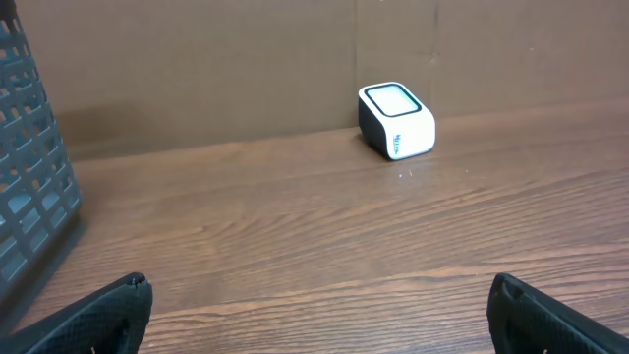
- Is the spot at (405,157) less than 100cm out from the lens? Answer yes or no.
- yes
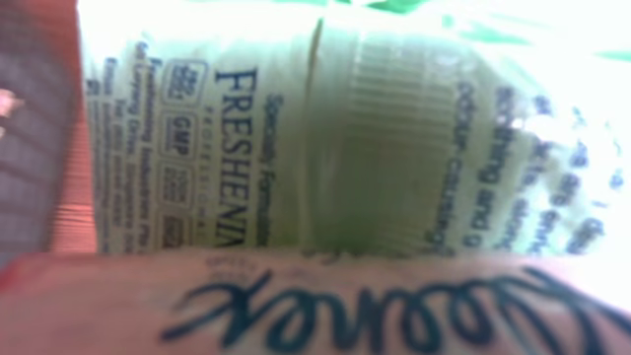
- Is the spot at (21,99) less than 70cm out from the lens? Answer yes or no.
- yes
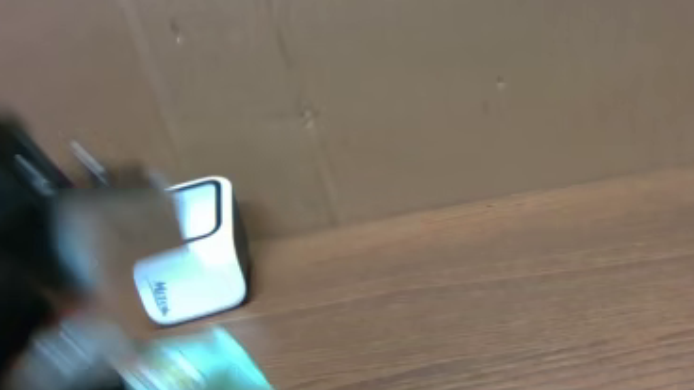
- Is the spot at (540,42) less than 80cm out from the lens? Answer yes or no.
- yes
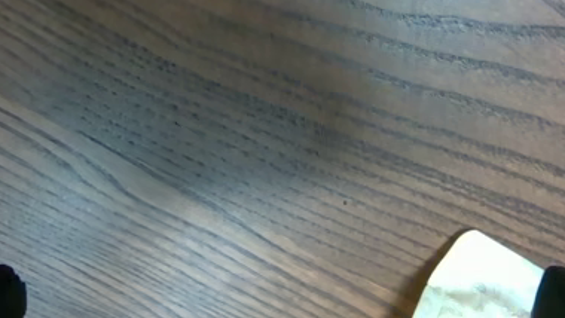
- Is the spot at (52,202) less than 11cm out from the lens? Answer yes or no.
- no
